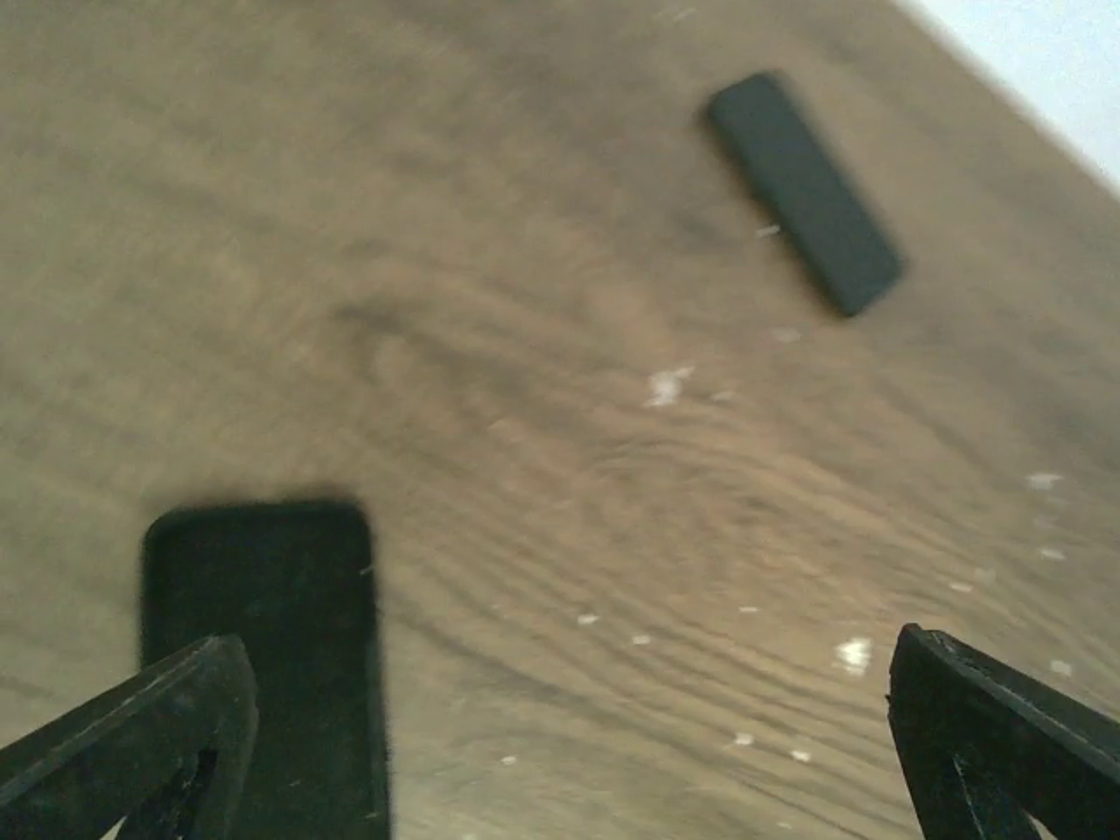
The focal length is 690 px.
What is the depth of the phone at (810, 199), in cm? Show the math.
Physical size ≈ 14.7 cm
Opposite edges: (734, 84), (876, 298)
Size in pixels = √((876 - 734)² + (298 - 84)²) = 257 px
Depth = focal length · physical size / size in pixels = 690 · 14.7 / 257 = 39.5 cm
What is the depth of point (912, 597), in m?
0.36
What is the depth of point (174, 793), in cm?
8.1
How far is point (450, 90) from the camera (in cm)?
32.0
